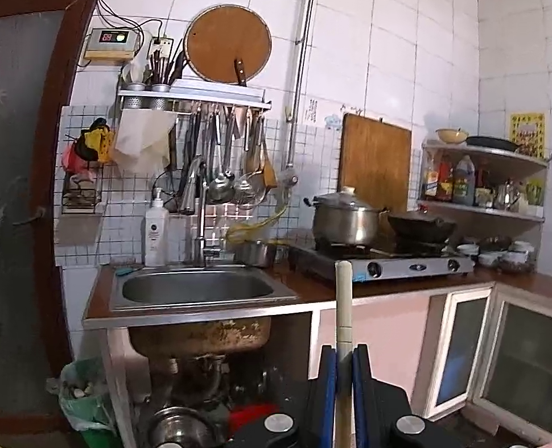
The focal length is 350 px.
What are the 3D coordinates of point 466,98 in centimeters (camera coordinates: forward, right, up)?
(195.3, 118.6, 86.9)

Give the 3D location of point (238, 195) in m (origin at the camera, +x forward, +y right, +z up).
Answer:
(1.350, -0.144, 0.111)

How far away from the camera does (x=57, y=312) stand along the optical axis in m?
1.180

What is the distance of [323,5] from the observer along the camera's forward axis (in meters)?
1.489

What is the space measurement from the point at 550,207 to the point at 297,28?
1631mm

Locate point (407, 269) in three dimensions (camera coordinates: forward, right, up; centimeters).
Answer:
(117.1, 46.0, -15.5)

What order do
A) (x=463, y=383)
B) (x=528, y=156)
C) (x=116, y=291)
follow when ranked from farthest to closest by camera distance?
(x=528, y=156) > (x=463, y=383) > (x=116, y=291)

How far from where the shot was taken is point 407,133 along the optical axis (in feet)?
5.723

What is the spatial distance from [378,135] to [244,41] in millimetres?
797

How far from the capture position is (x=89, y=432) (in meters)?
0.863

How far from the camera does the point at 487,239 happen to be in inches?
72.06

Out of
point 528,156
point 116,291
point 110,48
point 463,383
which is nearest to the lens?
point 116,291

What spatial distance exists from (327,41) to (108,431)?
1.800 meters

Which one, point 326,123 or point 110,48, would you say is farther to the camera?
point 326,123

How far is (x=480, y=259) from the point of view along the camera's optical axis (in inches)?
65.75

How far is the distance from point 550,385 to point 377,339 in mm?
807

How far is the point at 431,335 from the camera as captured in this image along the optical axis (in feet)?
4.061

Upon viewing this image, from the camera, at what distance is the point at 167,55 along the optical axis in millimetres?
1212

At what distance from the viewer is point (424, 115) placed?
71.31 inches

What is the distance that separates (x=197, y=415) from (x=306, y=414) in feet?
3.703

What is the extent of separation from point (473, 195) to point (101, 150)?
5.783 ft

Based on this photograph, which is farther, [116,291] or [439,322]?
[439,322]
